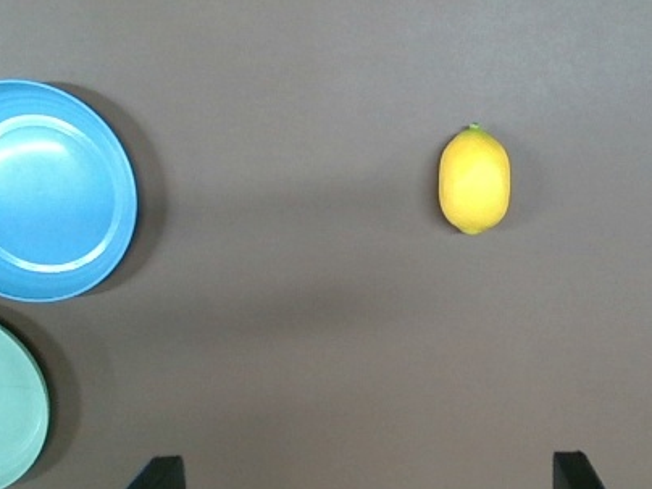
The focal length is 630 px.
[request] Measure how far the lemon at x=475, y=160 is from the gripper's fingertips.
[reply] 0.356 m from the fingertips.
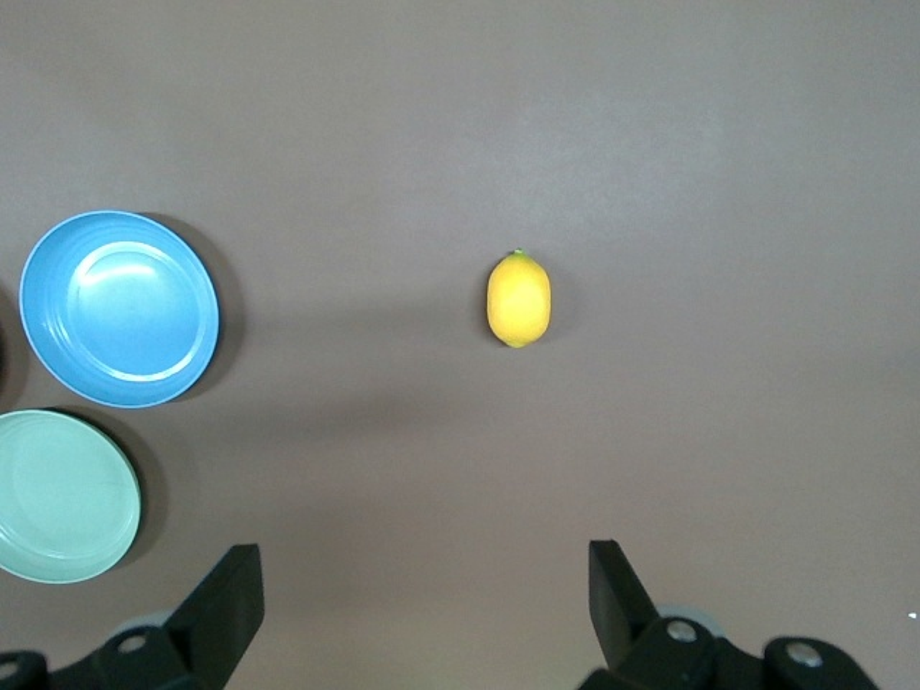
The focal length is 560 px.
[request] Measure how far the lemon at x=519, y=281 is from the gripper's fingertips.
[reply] 0.358 m from the fingertips.
